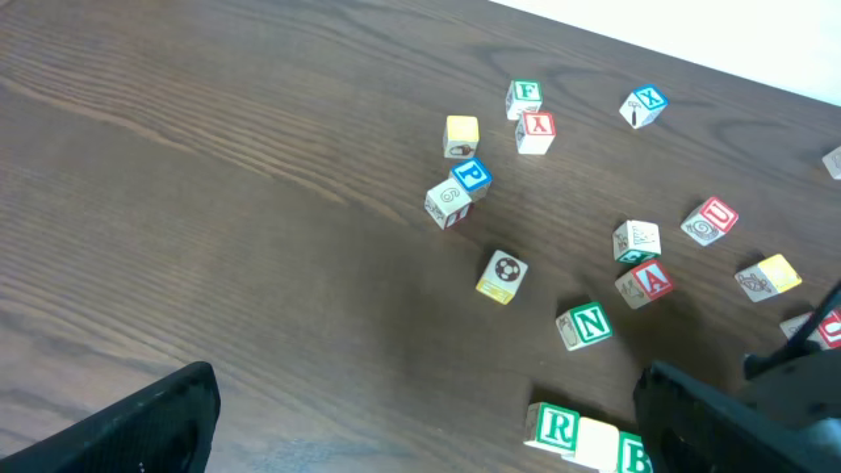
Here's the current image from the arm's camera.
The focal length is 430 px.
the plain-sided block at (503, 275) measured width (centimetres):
3.0
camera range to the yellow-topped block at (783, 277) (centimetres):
37.6
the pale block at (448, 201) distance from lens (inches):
15.0
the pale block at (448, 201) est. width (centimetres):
3.7
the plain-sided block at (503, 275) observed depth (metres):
0.354
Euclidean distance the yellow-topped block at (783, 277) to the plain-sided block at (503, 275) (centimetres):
25.5
